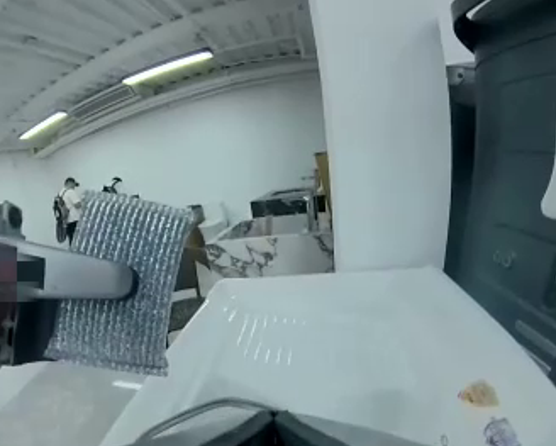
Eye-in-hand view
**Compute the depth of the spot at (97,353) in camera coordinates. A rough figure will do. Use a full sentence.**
The distance between the lens and the spot at (97,353) is 14 centimeters.

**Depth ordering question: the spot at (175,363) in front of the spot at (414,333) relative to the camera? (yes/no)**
yes

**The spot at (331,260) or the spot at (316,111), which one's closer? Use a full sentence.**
Checking the spot at (316,111) against the spot at (331,260), the one with less depth is the spot at (331,260).

